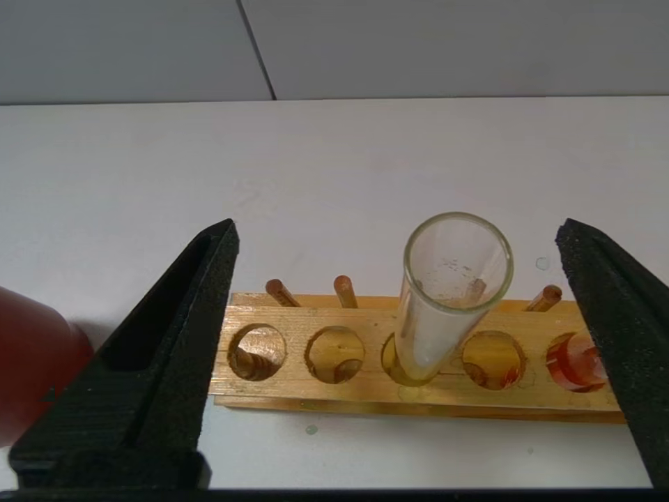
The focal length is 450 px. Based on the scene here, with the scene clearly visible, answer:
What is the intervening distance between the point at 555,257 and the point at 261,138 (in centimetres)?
21.8

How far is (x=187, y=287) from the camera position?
99 mm

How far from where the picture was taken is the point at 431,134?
0.314 metres

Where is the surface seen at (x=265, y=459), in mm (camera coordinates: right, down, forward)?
(-37, 112, 244)

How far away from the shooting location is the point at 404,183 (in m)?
0.302

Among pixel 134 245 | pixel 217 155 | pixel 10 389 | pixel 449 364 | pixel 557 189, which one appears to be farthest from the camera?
pixel 217 155

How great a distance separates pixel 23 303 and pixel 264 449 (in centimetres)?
14.4

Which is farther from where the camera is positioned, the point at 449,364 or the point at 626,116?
the point at 626,116

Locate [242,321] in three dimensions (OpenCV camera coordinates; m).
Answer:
(-0.037, 0.029, 0.185)

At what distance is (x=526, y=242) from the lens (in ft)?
0.894

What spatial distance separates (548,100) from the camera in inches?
12.30

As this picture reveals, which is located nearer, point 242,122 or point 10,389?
point 10,389

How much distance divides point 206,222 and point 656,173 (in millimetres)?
300

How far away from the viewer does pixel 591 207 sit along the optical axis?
0.902 ft

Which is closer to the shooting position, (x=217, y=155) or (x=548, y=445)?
(x=548, y=445)

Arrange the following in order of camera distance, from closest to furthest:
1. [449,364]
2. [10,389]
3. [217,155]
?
[449,364] → [10,389] → [217,155]

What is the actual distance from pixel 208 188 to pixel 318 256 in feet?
0.322

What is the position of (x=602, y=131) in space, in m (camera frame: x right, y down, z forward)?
(0.185, -0.082, 0.296)

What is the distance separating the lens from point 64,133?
364mm

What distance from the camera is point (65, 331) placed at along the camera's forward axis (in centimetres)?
25.6

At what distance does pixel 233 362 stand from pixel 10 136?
0.318 meters

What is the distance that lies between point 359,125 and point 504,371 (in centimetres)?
21.5

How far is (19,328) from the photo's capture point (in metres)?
0.220
